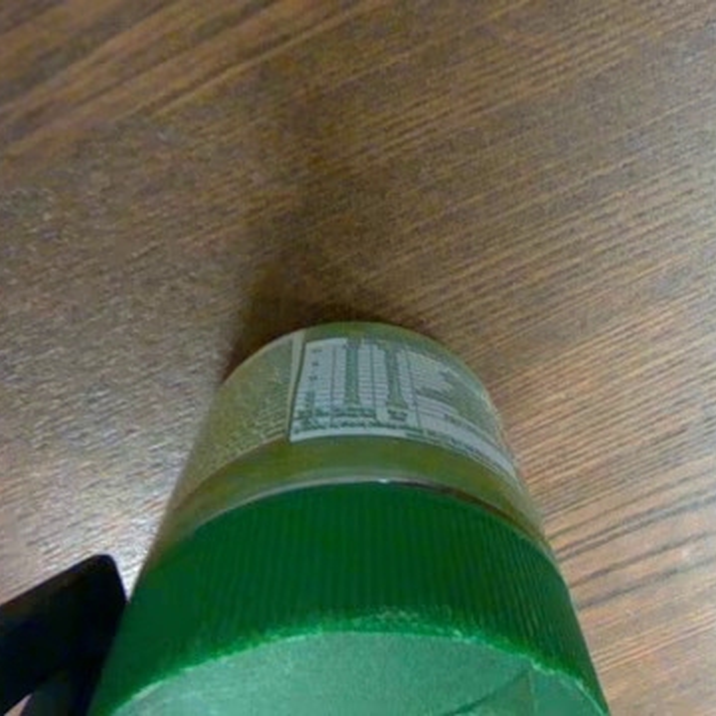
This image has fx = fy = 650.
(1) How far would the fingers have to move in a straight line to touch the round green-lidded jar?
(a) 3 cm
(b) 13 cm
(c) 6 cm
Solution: (a)
